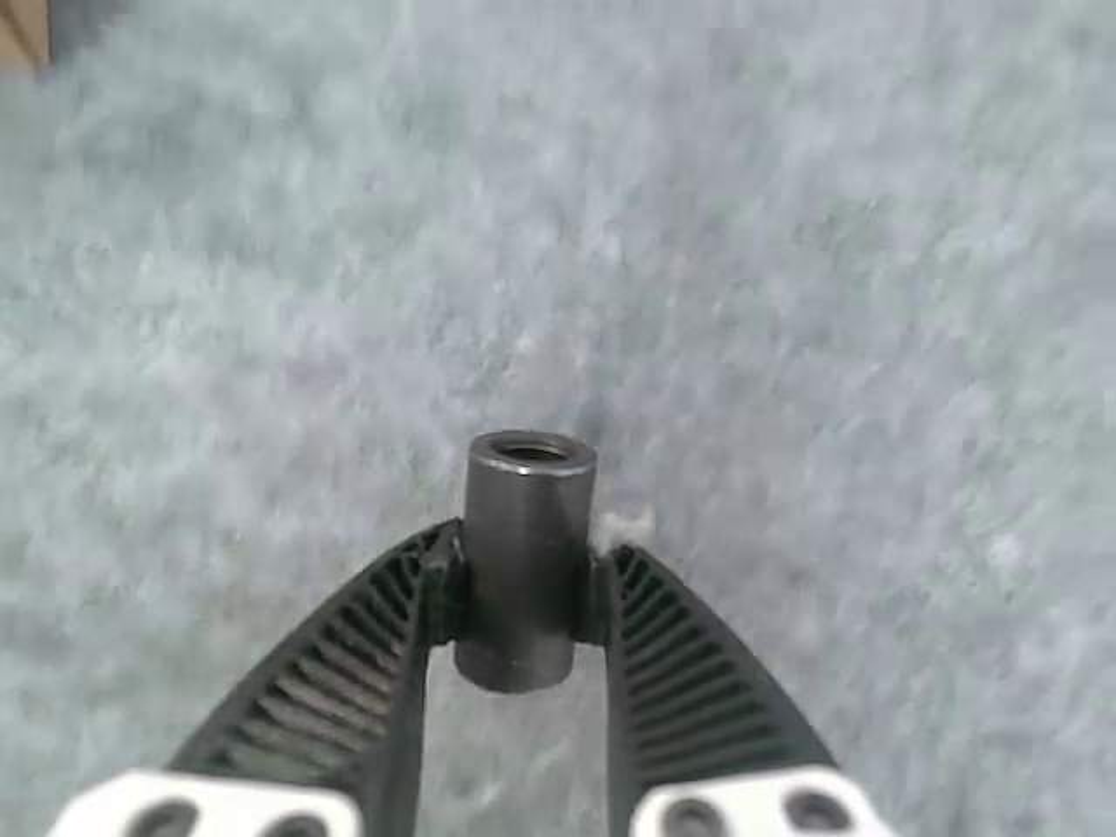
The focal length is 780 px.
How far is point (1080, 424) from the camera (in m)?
0.192
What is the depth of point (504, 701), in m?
0.155
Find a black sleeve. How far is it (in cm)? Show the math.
Pixel: (527, 525)
Opposite edges: (516, 693), (533, 431)
Apparent size = √((533 − 516)² + (693 − 431)²) = 263 px
Actual size ≈ 4.1 cm
Distance = focal length × actual size / apparent size = 780 × 4.1 / 263 = 12.2 cm
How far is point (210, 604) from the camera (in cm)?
14.9
